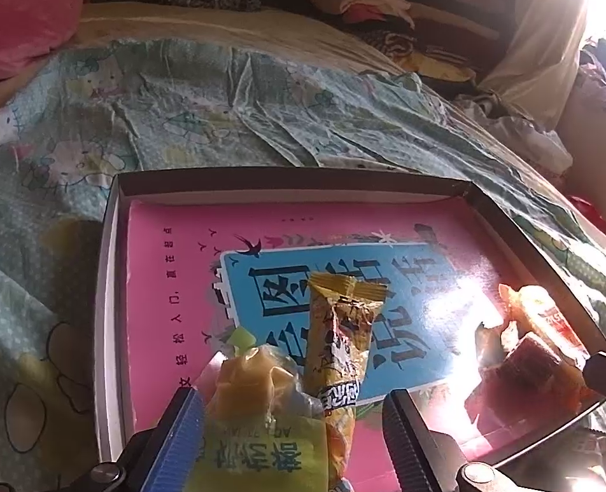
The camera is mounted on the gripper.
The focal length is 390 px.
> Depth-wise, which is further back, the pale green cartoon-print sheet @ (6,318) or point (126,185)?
Farther: point (126,185)
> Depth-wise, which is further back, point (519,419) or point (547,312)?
Farther: point (547,312)
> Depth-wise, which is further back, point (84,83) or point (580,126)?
Farther: point (580,126)
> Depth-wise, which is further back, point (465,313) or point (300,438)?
Farther: point (465,313)
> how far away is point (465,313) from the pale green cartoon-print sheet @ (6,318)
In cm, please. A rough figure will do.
About 27cm apart.
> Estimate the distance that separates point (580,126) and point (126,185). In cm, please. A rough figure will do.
Somewhere around 191cm.
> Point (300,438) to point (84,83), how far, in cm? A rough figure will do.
Estimated: 51cm.
